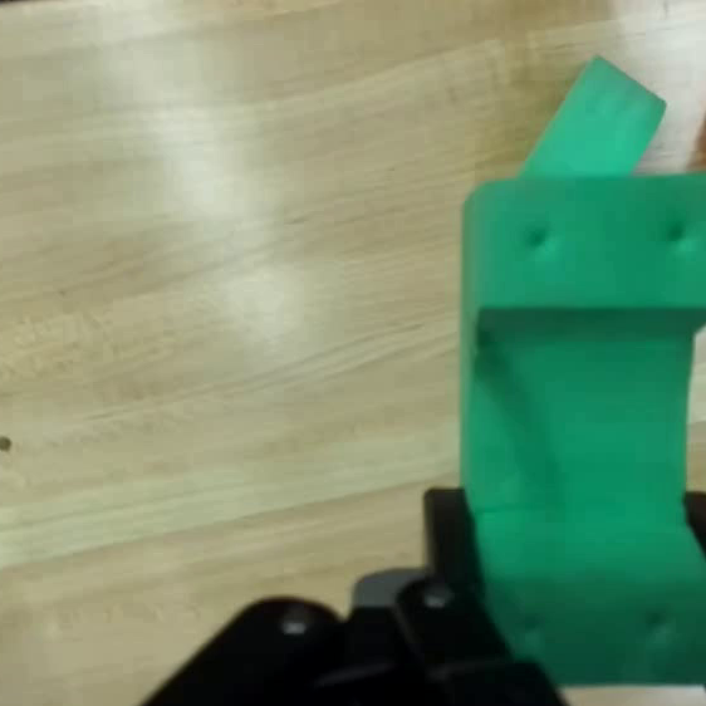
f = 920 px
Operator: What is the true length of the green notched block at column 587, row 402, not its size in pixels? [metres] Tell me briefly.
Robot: Best guess, 0.077 m.
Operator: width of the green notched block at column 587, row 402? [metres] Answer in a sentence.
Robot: My estimate is 0.037 m.
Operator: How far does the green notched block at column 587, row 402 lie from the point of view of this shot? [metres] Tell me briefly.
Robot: Maybe 0.151 m.
